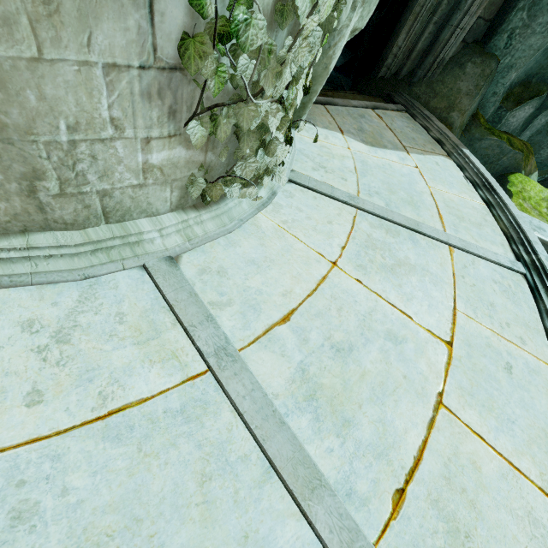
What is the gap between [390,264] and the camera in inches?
126

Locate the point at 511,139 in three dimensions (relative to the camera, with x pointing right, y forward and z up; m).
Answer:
(6.07, 7.00, 3.42)

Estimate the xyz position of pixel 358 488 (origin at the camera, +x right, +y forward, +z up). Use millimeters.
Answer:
(555, 1804, -1412)

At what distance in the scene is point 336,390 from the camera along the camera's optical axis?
84.0 inches

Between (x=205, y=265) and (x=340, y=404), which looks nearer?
(x=340, y=404)

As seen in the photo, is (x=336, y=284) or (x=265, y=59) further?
(x=336, y=284)

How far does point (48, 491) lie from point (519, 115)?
10838 millimetres

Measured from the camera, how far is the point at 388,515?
1771 mm

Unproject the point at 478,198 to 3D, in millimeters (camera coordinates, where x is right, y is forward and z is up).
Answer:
(3767, 5055, 1398)

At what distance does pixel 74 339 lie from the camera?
1784 millimetres

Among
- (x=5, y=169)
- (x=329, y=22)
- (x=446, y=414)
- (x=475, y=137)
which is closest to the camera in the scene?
(x=5, y=169)

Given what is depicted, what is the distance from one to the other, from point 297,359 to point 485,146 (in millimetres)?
8182

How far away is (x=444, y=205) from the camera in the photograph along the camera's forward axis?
14.6ft

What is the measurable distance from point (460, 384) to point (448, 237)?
7.11ft

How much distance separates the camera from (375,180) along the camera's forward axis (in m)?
4.23

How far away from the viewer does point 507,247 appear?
4.31 metres

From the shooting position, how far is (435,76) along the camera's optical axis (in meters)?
6.48

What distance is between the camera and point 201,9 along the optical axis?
1372 millimetres

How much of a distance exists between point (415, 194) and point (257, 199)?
3.25m

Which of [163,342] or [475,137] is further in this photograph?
[475,137]

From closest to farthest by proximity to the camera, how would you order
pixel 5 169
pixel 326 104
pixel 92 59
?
1. pixel 92 59
2. pixel 5 169
3. pixel 326 104

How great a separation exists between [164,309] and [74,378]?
0.68m

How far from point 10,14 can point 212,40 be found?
88 cm
